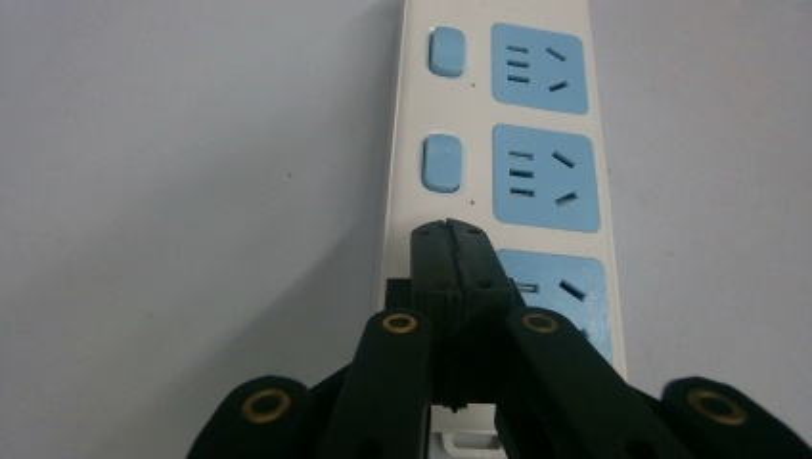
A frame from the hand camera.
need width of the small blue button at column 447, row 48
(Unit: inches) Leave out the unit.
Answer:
0.5
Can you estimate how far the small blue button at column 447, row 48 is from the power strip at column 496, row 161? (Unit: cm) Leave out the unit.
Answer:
4.3
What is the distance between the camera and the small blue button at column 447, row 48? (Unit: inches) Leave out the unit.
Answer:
5.6
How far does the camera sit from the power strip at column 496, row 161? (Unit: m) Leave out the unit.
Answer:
0.133
